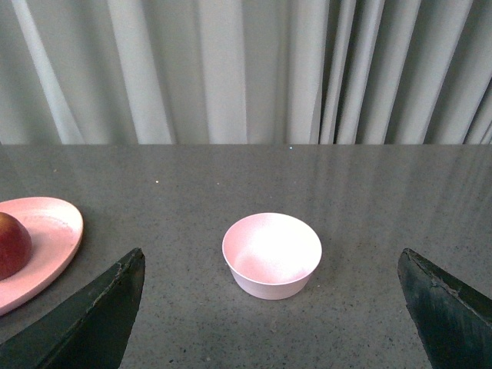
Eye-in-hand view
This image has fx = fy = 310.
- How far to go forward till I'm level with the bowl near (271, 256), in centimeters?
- About 24.7 centimeters.
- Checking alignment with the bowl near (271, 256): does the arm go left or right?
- My answer: right.
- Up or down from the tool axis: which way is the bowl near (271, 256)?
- Shift down.
